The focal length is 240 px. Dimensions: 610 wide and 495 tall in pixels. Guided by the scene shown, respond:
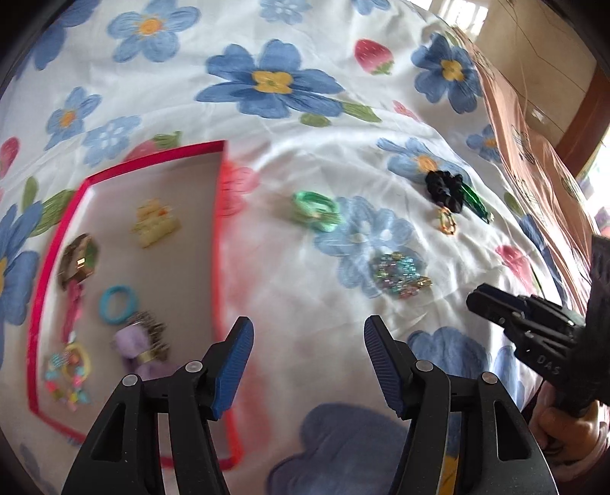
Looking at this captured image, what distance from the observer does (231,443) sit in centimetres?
8.7

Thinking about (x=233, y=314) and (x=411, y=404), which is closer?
(x=411, y=404)

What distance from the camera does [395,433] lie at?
11.5 centimetres

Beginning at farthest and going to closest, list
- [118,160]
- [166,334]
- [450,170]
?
[450,170], [118,160], [166,334]

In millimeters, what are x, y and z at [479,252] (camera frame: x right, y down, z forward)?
(210, -11, 235)

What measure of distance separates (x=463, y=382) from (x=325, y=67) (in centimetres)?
58.2

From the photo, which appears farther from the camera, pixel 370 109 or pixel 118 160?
pixel 370 109

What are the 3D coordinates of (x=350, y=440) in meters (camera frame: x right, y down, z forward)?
(0.025, 0.110, 0.112)

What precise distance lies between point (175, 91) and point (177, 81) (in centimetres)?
2.8

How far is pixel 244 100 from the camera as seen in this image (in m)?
0.32

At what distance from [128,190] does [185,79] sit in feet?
0.90

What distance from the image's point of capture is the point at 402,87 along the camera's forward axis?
0.45 metres

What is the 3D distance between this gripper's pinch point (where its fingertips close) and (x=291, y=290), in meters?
0.05

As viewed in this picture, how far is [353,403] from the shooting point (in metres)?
0.13

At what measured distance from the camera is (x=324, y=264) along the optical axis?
0.631 feet

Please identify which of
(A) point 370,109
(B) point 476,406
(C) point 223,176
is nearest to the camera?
(B) point 476,406

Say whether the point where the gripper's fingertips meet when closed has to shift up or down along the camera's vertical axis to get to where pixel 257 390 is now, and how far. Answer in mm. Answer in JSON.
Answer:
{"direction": "down", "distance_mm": 46}

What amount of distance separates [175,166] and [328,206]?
183mm

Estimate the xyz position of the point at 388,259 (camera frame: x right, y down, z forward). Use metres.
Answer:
(0.073, -0.001, 0.208)

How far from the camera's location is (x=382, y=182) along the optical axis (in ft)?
0.83

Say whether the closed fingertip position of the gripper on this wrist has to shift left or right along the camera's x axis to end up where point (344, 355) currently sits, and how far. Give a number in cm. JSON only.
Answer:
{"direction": "right", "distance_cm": 2.4}

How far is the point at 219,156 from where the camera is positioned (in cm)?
23.1

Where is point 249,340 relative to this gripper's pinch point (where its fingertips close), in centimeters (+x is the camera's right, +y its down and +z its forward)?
(-2.9, 0.4, -2.4)

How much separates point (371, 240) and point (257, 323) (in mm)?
128

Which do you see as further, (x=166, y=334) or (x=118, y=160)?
(x=118, y=160)

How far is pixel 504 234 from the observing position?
27.9 centimetres

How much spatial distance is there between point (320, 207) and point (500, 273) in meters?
0.23
